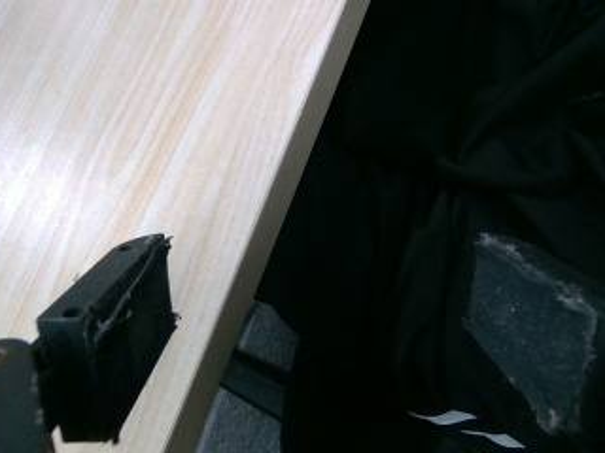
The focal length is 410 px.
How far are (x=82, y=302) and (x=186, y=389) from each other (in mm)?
64

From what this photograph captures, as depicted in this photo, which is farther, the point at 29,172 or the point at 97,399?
the point at 29,172

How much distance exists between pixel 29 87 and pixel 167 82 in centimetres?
8.2

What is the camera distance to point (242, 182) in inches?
5.12

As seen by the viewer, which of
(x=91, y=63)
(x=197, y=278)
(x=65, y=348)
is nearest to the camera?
(x=65, y=348)

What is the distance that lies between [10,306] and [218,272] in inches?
3.56

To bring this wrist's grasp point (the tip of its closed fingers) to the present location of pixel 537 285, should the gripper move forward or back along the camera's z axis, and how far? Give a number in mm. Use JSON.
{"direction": "back", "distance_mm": 41}

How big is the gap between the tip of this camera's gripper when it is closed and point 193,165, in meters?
0.057

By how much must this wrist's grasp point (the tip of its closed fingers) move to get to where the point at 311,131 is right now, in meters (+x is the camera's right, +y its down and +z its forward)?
(-0.003, -0.039, 0.022)

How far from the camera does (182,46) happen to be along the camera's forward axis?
0.515 feet

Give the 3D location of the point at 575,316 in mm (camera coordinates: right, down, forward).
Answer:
(43, 14, 65)

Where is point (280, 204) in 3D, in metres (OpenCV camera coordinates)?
(-0.007, -0.007, 0.132)

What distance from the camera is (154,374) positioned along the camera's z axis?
4.80 inches

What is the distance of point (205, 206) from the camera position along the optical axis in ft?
0.434

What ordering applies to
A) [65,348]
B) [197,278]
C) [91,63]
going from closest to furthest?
[65,348]
[197,278]
[91,63]

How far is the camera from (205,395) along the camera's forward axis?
12.4cm

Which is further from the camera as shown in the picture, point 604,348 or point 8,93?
point 8,93

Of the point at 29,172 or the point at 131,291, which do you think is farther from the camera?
the point at 29,172

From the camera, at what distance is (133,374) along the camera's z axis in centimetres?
7.6

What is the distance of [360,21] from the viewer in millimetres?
145

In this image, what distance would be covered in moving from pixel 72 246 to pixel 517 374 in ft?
0.475

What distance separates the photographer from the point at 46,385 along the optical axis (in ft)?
0.197

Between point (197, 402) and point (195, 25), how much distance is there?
0.449 feet

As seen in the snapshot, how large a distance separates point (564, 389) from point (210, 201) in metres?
0.103

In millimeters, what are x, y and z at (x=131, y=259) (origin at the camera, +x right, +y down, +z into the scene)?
(-34, 6, 79)

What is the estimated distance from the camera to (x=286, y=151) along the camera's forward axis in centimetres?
12.9

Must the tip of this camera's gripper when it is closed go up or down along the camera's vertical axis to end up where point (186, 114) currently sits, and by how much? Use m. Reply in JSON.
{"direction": "up", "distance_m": 0.048}
